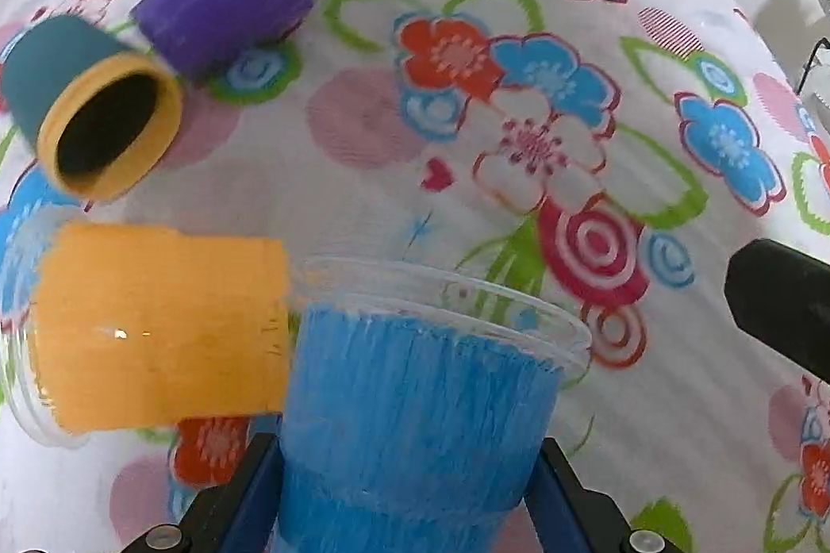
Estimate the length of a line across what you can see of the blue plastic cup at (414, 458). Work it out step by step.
Real span ≈ 5.4 cm
Opposite edges: (281, 445), (532, 470)
Span in pixels = √((532 − 281)² + (470 − 445)²) = 252 px
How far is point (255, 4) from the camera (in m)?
0.183
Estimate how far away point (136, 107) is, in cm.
19.2
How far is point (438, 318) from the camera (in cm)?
8.8
